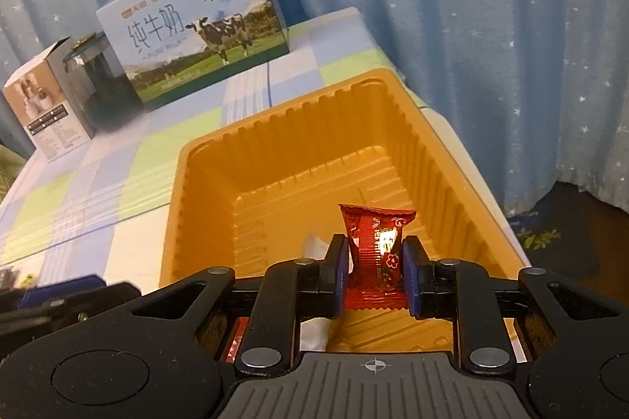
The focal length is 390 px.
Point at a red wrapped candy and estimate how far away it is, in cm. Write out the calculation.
Location: (375, 244)
Opposite edges: (378, 208), (378, 309)
Apparent size = 309 − 208 = 101 px
Real size ≈ 3.9 cm
Depth = focal length × real size / apparent size = 390 × 3.9 / 101 = 15.1 cm
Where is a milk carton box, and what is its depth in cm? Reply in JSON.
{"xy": [193, 36], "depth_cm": 55.8}
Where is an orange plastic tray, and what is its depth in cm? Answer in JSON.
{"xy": [209, 187], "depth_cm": 34.8}
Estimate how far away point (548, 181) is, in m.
1.12
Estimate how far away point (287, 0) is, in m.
0.74
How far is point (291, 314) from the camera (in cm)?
7.1
